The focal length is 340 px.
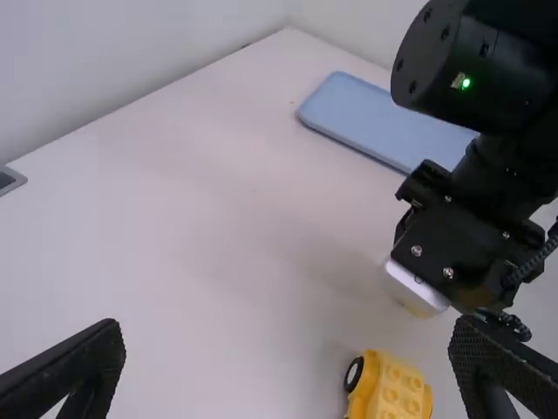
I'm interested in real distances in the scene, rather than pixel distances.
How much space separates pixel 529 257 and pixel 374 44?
74.9 cm

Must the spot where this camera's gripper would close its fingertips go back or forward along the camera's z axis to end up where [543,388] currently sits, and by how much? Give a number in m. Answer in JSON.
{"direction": "back", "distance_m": 0.032}

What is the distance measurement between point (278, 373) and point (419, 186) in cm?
17.5

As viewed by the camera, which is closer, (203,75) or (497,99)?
(497,99)

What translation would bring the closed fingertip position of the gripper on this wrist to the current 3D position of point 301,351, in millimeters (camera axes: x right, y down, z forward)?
(12, 79, 183)

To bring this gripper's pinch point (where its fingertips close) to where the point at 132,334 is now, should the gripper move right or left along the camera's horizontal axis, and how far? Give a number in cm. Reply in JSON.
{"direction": "left", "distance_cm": 11.4}

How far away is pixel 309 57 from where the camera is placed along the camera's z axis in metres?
0.754

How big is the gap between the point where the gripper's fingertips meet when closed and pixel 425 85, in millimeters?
134

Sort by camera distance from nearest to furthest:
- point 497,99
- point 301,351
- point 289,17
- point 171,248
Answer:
point 497,99 → point 301,351 → point 171,248 → point 289,17

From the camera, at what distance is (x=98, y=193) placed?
330mm

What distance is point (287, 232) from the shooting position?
36.5 cm

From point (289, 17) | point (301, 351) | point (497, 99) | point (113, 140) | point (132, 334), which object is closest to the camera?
point (497, 99)

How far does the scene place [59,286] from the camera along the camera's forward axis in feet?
0.846

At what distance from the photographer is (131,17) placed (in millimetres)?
403

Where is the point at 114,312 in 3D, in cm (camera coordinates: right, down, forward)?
(-13.0, 7.6, 25.6)

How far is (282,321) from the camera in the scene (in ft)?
0.958

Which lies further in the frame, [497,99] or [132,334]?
[132,334]

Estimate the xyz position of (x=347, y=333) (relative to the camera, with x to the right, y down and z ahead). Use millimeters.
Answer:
(54, 108, 302)

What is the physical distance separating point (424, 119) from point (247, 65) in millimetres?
359

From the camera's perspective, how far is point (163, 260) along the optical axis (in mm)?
299

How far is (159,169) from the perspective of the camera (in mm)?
376

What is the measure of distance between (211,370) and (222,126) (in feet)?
1.065

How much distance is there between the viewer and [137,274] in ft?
0.930

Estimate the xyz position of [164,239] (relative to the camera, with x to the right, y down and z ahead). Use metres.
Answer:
(-0.113, 0.025, 0.315)

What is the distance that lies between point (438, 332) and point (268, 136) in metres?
0.324

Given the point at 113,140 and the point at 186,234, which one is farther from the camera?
the point at 113,140

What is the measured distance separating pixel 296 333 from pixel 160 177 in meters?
0.217
